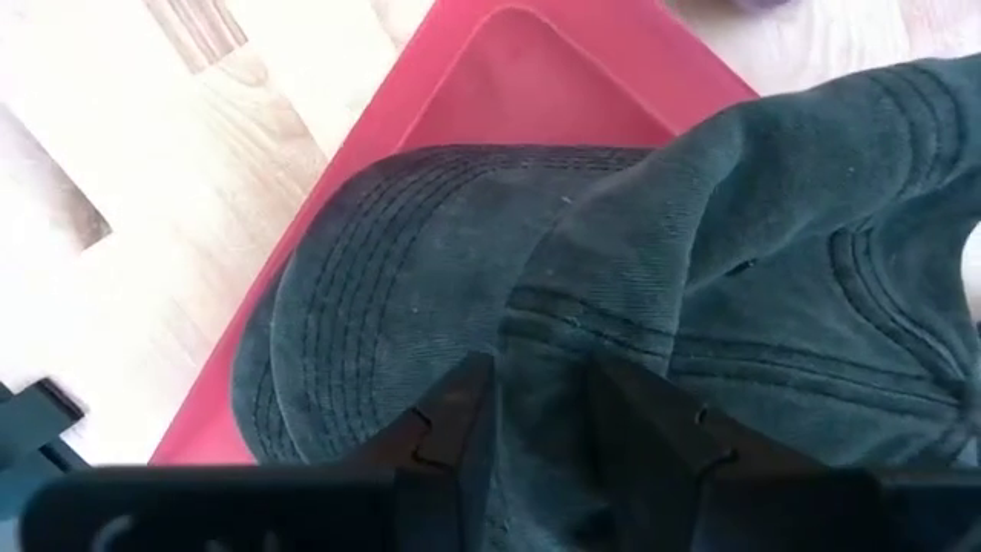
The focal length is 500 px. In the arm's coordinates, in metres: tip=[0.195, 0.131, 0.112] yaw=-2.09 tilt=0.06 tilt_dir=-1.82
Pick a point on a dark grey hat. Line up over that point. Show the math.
Dark grey hat: pixel (613, 261)
Going straight down, the gripper lands at: (543, 364)
Gap right in the picture ≈ 0.012 m
Gap up in the picture ≈ 0.025 m
Picture right, in the arm's axes = (cos(yaw), sin(yaw)) = (cos(-2.09), sin(-2.09)) = (-0.496, -0.868)
Picture up, in the arm's axes = (-sin(yaw), cos(yaw)) = (0.868, -0.496)
Move = gap right × picture right + gap up × picture up = 0.012 × (-0.496, -0.868) + 0.025 × (0.868, -0.496) = (0.016, -0.023) m
Target = tip + move = (0.195, 0.131) + (0.016, -0.023) = (0.211, 0.108) m
Length of the move = √(0.016² + (-0.023)²) = 0.028 m
Already lined up (within 0.02 m)? 0.028 ≥ 0.02, so no
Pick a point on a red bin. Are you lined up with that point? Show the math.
Red bin: pixel (506, 63)
Going straight down, the gripper lands at: (543, 364)
Gap right in the picture ≈ 0.001 m
Gap up in the picture ≈ 0.069 m
Picture right, in the arm's axes = (cos(yaw), sin(yaw)) = (cos(-2.09), sin(-2.09)) = (-0.496, -0.868)
Picture up, in the arm's axes = (-sin(yaw), cos(yaw)) = (0.868, -0.496)
Move = gap right × picture right + gap up × picture up = 0.001 × (-0.496, -0.868) + 0.069 × (0.868, -0.496) = (0.059, -0.035) m
Target = tip + move = (0.195, 0.131) + (0.059, -0.035) = (0.254, 0.096) m
Length of the move = √(0.059² + (-0.035)²) = 0.069 m
Lined up (within 0.02 m)? 0.069 ≥ 0.02, so no
